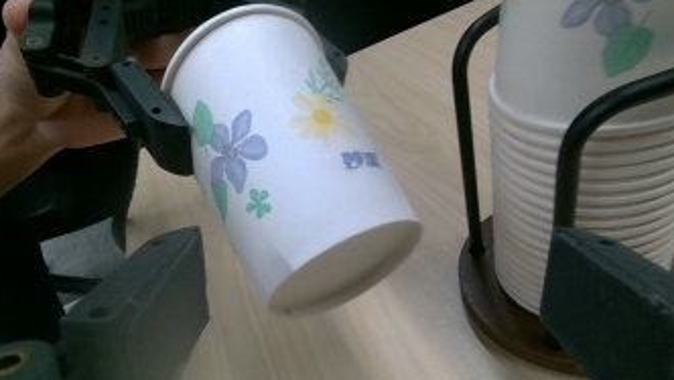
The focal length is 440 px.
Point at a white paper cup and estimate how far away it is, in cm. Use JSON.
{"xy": [295, 177], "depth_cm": 11.5}
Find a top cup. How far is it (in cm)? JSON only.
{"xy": [593, 33], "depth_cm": 11.9}
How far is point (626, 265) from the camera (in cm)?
7.7
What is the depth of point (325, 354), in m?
0.23
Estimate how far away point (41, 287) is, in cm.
44.6
